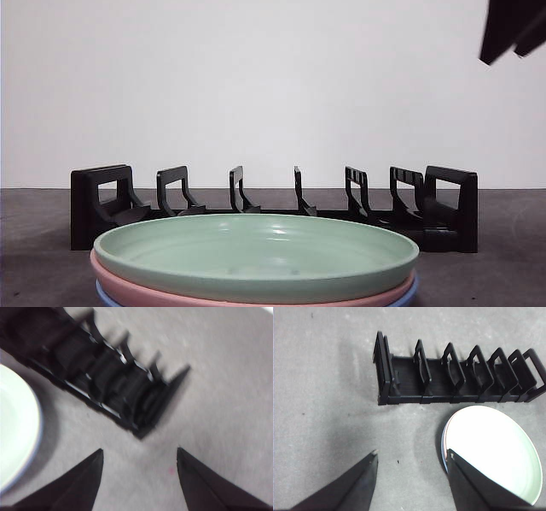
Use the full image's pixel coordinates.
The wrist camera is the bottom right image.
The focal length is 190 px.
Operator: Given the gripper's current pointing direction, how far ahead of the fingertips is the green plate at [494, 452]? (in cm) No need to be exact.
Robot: 24
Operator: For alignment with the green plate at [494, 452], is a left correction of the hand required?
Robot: Nope.
